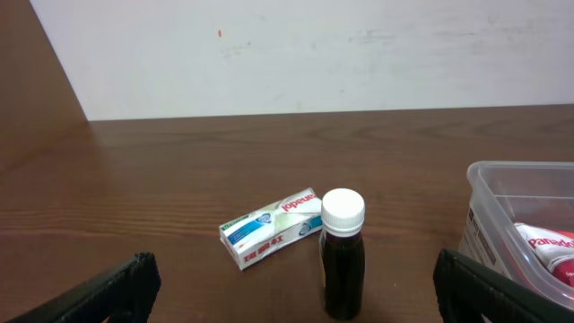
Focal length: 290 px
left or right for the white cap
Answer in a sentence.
The answer is right.
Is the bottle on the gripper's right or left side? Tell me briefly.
From what I can see, right.
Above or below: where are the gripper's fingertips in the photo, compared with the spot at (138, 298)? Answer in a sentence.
In the photo, the gripper's fingertips are above the spot at (138, 298).
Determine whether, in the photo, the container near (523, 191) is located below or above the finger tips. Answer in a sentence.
The container near (523, 191) appears above the finger tips in the photo.
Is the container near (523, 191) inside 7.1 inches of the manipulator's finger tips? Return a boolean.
false
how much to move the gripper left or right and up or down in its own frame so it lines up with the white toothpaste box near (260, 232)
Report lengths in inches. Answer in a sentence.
Go 1 inch to the left and 5 inches down.
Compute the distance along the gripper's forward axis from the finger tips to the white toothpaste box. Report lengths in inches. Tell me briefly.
6 inches.
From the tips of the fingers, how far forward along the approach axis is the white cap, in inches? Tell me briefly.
The white cap: 4 inches.
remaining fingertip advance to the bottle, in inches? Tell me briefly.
About 3 inches.
